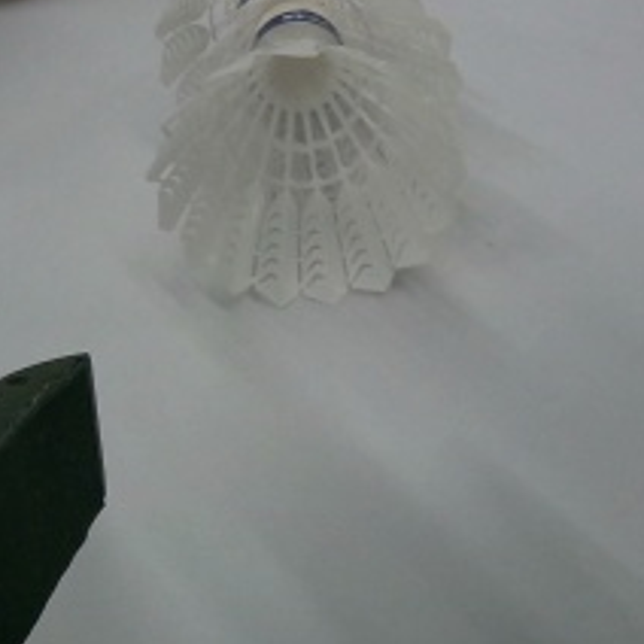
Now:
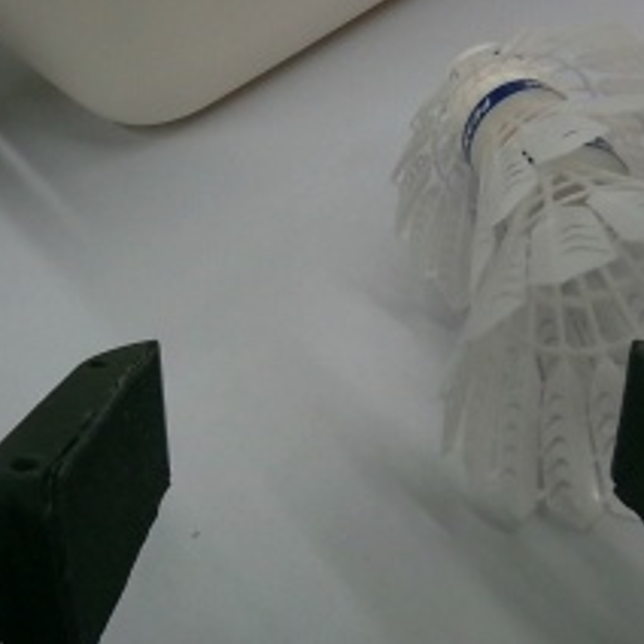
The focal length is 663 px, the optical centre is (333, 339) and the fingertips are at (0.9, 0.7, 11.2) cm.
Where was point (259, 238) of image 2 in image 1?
[70, 98]
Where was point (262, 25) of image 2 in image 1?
out of view
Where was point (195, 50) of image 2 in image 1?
out of view
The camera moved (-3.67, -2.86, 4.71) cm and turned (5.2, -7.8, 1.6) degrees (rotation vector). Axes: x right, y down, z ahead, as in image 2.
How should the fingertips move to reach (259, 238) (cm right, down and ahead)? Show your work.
Same point in image 1: (70, 98)
Lens distortion: small
Corrected for the turn = (70, 98) rotated by (-5.2, 7.8, -1.6) degrees = (170, 178)
Shift in x = 170 - 259 = -89 px
Pixels from centre = 170 - 333 = -163 px
Depth = (focal length × move right - pixels from centre × move ahead) / shift = (663 × (-3.67) - (-163) × 4.71) / (-89) = (-2433.21 - (-767.73)) / (-89) = -1665.48 / (-89) = 18.7 cm
Right of the camera = (x - centre x) × depth / focal length = (259 - 333) × 18.7 / 663 = -2.1 cm
Down from the camera = (y - centre y) × depth / focal length = (238 - 339) × 18.7 / 663 = -2.8 cm
Offset = (right, down, depth) - fingertips = (-2.1, -2.8, 18.7) - (0.9, 0.7, 11.2) = (-3.0, -3.5, 7.5) cm
Would closing now pinch that exact spot? no
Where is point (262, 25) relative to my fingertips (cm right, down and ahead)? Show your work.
Same point in image 1: out of view, so can't triangulate
Depth ≈ 21.4 cm
Right of the camera = (x - centre x) × depth / focal length = (262 - 333) × 21.4 / 663 = -2.3 cm
Down from the camera = (y - centre y) × depth / focal length = (25 - 339) × 21.4 / 663 = -10.1 cm
Offset = (right, down, depth) - fingertips = (-2.3, -10.1, 21.4) - (0.9, 0.7, 11.2) = (-3.2, -10.8, 10.2) cm
Would closing now pinch that exact spot? no
